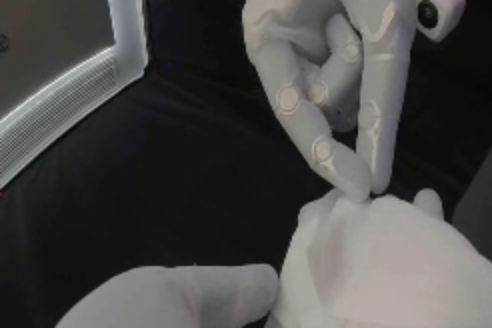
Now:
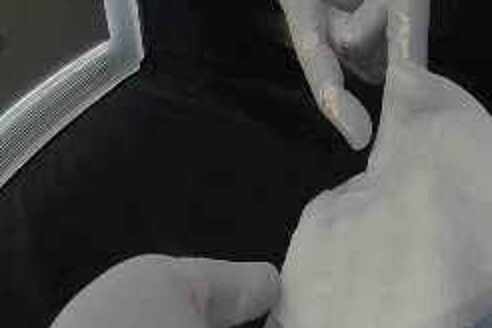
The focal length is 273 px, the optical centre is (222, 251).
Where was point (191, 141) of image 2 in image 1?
[192, 150]
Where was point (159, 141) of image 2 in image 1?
[161, 148]
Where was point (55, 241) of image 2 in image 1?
[55, 244]
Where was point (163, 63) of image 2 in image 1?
[167, 70]
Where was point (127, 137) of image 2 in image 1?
[129, 143]
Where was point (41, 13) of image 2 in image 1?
[46, 16]
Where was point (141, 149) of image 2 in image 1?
[143, 156]
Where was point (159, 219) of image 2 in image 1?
[159, 227]
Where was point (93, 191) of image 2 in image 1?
[94, 196]
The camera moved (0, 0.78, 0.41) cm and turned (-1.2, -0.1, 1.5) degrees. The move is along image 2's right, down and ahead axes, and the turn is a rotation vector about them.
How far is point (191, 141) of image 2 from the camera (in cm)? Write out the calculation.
Match in image 1: (192, 150)
Lens distortion: too large to triangulate
Estimated depth ≈ 100.7 cm
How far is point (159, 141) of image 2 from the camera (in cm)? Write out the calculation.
Match in image 1: (161, 148)
Lens distortion: too large to triangulate
Estimated depth ≈ 102.5 cm
